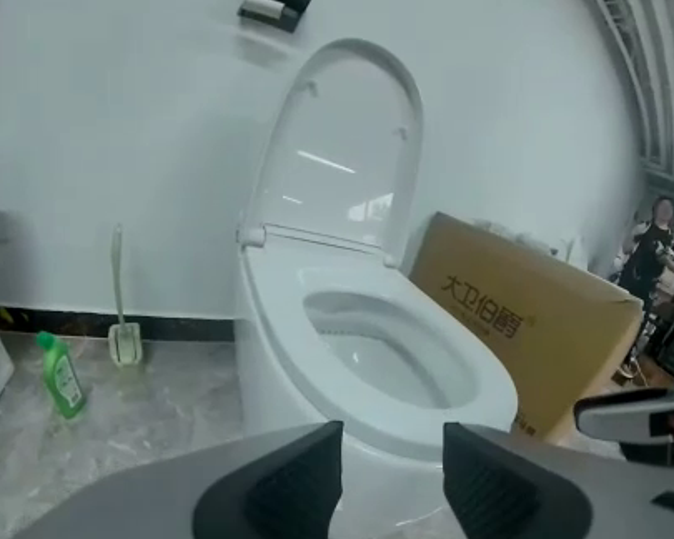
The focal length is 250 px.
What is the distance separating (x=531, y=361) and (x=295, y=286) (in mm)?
645

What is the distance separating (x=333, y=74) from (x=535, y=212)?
142.9 centimetres

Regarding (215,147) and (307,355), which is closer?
(307,355)

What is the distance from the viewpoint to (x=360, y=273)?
0.55 meters

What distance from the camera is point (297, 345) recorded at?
0.881 ft

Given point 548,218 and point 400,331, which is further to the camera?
point 548,218

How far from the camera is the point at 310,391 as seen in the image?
0.717 feet

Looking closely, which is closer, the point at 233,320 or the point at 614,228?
the point at 233,320

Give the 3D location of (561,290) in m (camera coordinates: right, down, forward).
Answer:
(0.572, 0.037, 0.486)

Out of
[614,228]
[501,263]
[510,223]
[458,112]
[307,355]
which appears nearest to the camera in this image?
[307,355]

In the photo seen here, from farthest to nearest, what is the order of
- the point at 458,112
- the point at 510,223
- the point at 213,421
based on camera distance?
1. the point at 510,223
2. the point at 458,112
3. the point at 213,421

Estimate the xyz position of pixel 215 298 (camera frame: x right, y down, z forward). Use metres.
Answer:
(-0.410, 0.089, 0.833)

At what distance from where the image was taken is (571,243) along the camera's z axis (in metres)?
1.59

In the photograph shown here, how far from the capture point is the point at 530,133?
100.8cm

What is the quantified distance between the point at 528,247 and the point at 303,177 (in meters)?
0.66

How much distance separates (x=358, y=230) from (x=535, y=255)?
50.4 cm

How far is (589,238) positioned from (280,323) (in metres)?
2.98

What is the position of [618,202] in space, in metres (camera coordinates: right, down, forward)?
(3.136, -0.942, 1.787)

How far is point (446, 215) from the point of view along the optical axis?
0.94 metres

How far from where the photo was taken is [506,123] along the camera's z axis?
94.4 cm

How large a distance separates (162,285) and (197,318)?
157 mm

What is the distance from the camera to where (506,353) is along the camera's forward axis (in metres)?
0.60

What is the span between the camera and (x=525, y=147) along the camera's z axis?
3.382 ft
